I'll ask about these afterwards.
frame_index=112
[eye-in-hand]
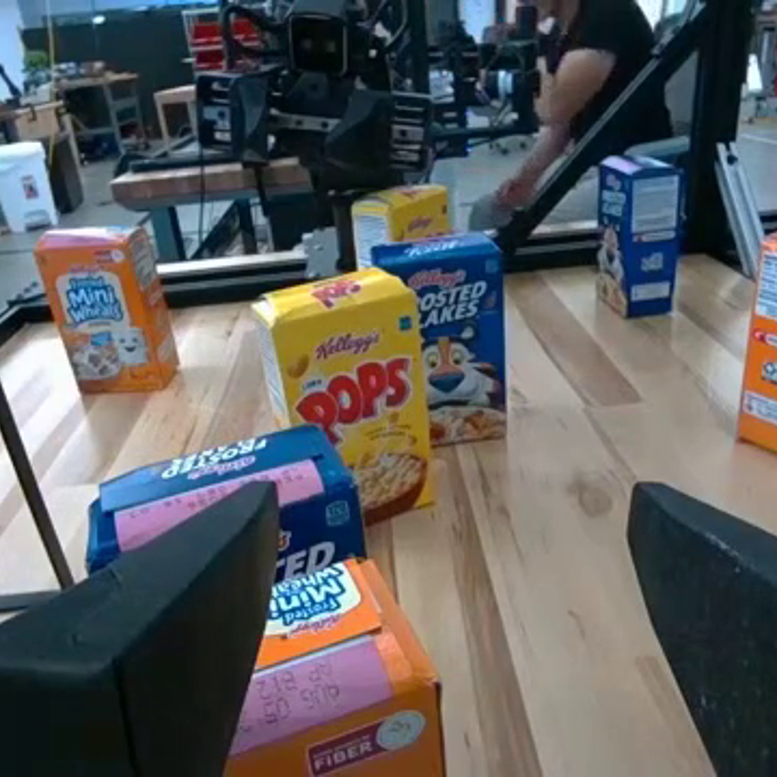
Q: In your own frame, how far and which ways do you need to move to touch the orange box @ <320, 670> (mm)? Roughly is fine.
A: 28 left, 57 down and 31 forward
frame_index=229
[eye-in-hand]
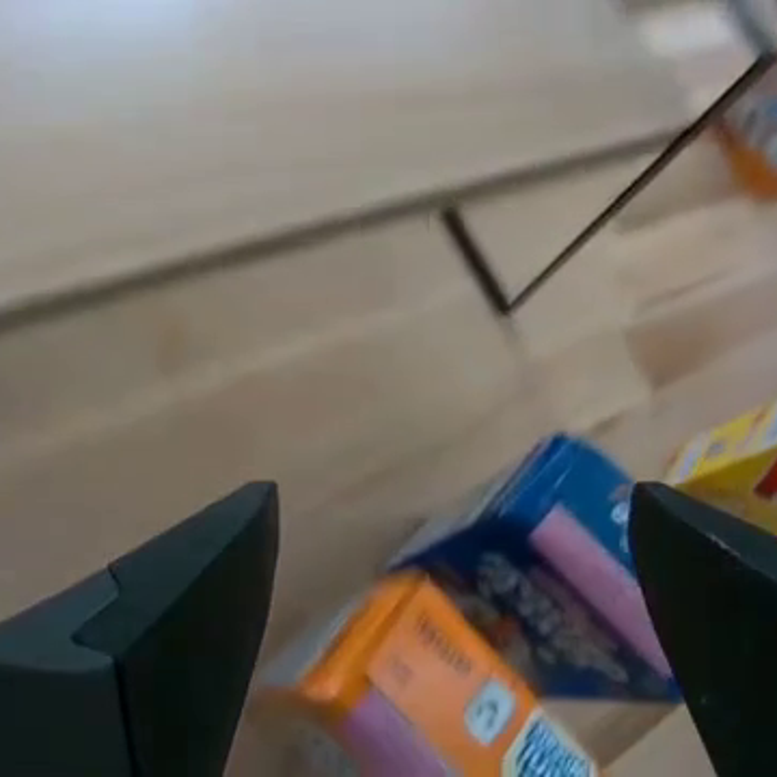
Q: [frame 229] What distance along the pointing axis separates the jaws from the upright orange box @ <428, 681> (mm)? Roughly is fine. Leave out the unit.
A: 35
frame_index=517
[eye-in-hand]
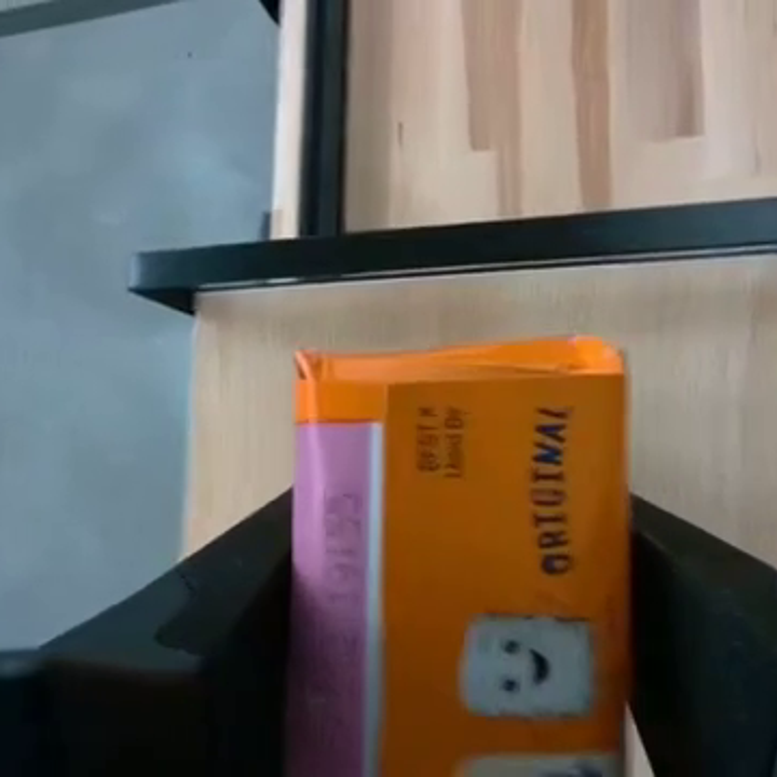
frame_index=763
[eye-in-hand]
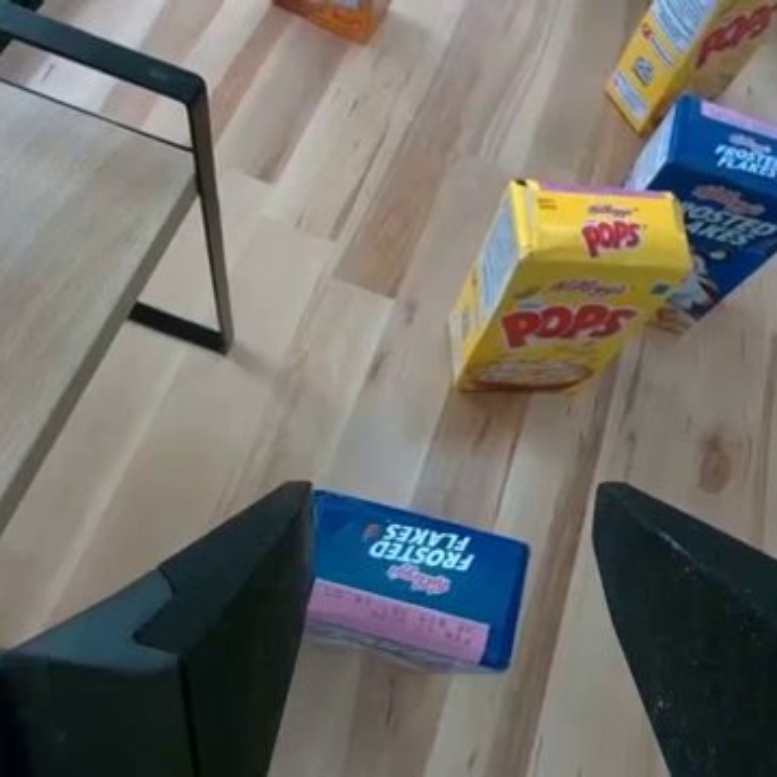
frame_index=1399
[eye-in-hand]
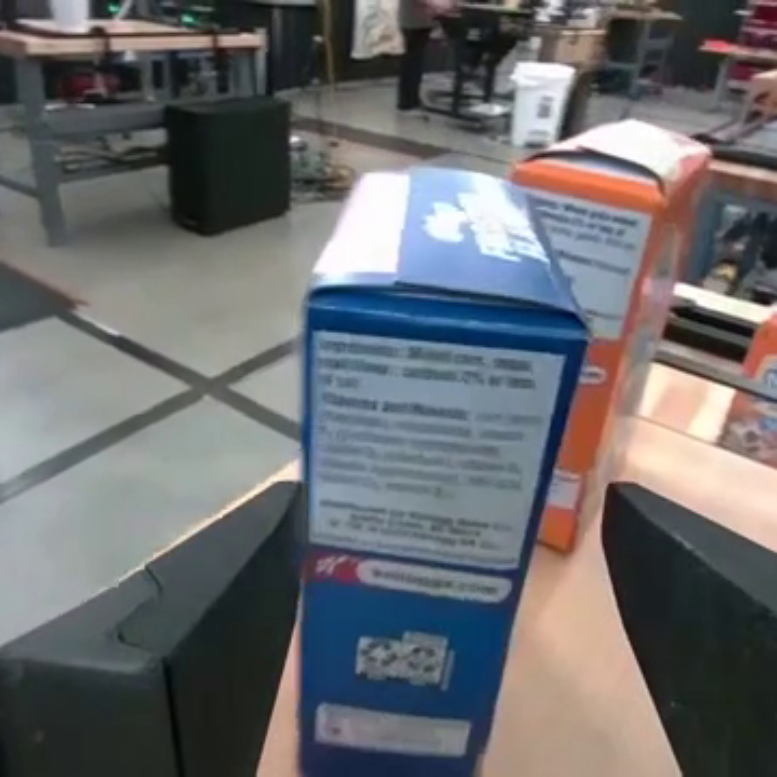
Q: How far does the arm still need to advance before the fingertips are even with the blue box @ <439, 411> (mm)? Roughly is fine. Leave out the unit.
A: 6
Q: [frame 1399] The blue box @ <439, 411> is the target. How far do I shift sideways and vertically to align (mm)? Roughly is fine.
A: 4 left and 15 up
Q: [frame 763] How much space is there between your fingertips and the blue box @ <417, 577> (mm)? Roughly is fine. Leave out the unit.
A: 109
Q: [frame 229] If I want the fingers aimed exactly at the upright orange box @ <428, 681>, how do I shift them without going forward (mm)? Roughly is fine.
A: 3 left and 65 down
